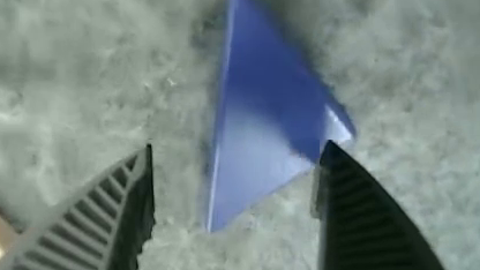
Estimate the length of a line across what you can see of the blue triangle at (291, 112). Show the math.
Physical size ≈ 3.2 cm
Edge pixels: (218, 105), (350, 119)
Apparent size = sqrt((350 - 218)^2 + (119 - 105)^2) = 133 px
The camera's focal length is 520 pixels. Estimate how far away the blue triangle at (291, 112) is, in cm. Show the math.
Depth = focal length * physical size / apparent size = 520 * 3.2 / 133 = 12.5 cm
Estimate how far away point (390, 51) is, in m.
0.126
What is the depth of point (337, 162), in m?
0.116
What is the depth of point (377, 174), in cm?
14.0
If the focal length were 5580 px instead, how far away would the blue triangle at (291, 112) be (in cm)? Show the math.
Depth = focal length * physical size / apparent size = 5580 * 3.2 / 133 = 134.3 cm
